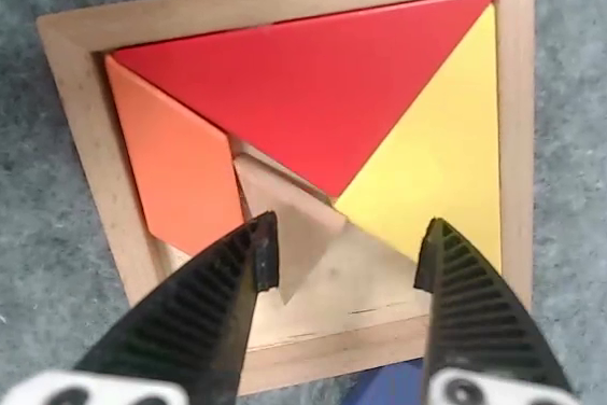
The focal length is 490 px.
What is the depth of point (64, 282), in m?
0.149
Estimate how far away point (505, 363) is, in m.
0.080
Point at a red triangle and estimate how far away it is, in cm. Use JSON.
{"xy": [312, 89], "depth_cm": 13.0}
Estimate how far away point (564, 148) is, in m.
0.160
